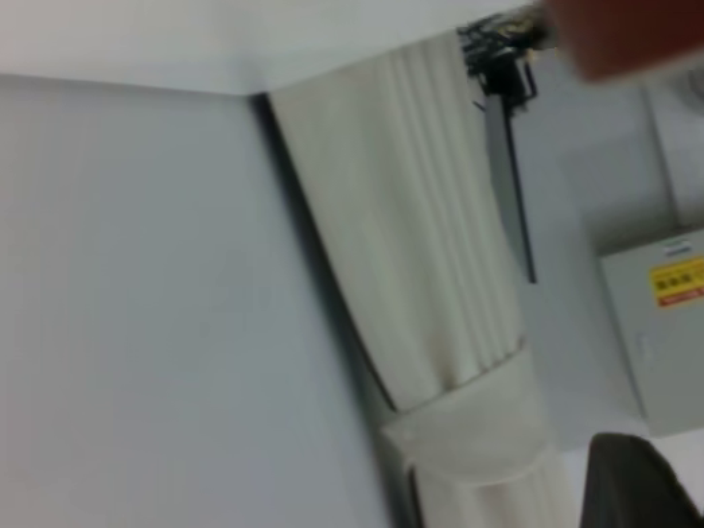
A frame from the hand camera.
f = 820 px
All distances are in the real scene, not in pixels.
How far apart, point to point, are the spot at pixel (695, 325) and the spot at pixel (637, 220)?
About 1.2 ft
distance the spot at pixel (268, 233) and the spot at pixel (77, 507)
About 1.1 ft
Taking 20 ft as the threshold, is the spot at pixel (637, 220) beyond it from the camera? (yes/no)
No
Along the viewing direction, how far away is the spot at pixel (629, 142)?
About 8.4 ft
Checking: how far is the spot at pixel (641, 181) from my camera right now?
About 8.5 ft
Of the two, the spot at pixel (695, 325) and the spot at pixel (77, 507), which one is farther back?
The spot at pixel (695, 325)
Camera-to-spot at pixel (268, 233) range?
About 2.3 ft
